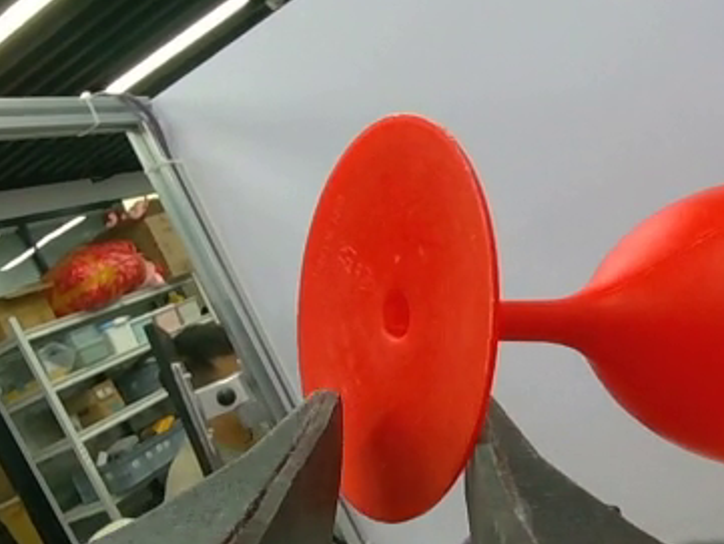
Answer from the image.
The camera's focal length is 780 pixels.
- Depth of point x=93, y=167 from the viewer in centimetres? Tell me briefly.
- Approximately 488.0 centimetres.
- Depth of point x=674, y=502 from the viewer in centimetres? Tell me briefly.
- Approximately 77.8 centimetres.
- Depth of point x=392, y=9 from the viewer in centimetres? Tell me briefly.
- Approximately 79.5 centimetres.
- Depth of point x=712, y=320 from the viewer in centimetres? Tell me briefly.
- Approximately 16.6 centimetres.
